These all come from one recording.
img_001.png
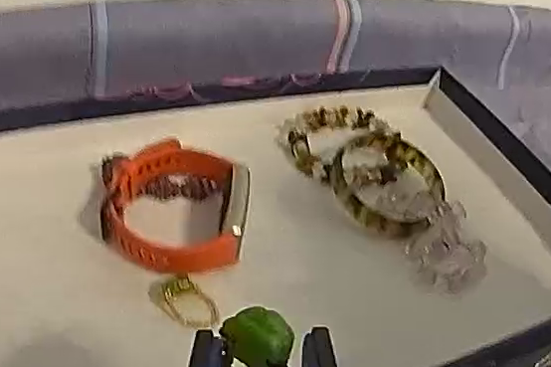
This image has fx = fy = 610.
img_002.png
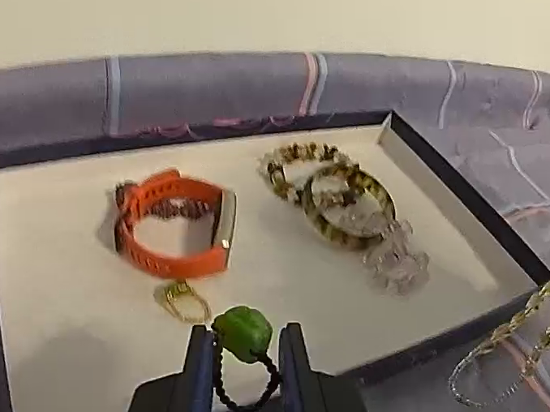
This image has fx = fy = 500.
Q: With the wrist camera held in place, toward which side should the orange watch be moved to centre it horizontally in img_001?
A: Right.
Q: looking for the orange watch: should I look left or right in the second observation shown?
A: Left.
